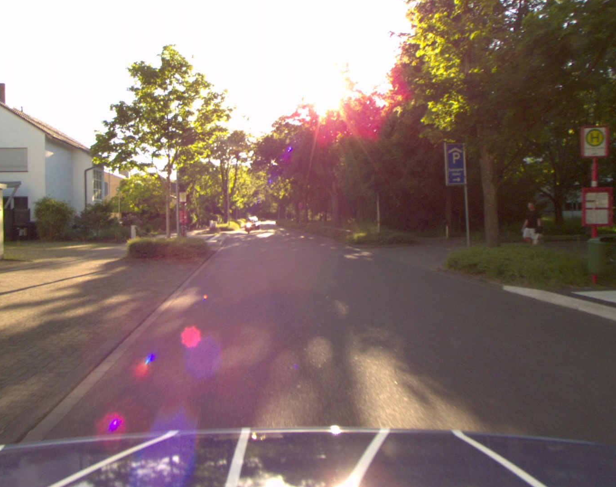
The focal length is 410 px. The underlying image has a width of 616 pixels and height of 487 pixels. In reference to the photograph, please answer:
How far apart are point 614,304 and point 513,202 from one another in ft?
98.1

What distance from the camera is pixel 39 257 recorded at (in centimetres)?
1425

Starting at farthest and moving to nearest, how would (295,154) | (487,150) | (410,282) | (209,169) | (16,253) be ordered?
(209,169), (295,154), (16,253), (487,150), (410,282)

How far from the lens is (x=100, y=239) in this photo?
74.3ft

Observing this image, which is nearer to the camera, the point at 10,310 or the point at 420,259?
the point at 10,310

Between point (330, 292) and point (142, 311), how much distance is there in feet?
13.4

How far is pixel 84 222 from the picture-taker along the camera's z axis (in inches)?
901

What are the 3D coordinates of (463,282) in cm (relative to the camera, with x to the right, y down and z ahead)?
(378, 96, 1121)

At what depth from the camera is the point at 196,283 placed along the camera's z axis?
10.6 metres

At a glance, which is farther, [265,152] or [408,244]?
[265,152]

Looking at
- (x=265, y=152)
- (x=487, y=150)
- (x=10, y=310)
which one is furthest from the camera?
(x=265, y=152)

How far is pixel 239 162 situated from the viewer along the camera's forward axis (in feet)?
174

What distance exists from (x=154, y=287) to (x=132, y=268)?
3.37m

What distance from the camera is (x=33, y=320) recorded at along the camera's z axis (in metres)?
6.12

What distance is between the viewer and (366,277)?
1203cm

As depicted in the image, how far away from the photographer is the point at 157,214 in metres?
46.6

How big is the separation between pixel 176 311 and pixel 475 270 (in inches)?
296

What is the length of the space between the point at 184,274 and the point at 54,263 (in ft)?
16.4

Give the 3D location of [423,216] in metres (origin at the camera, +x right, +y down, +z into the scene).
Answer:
(8.11, -2.07, 31.84)

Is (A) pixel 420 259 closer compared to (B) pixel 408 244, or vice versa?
(A) pixel 420 259

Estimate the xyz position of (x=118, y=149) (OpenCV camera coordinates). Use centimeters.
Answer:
(-758, -370, 1513)

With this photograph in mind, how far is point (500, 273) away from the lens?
10325mm

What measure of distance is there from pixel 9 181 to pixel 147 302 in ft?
67.0
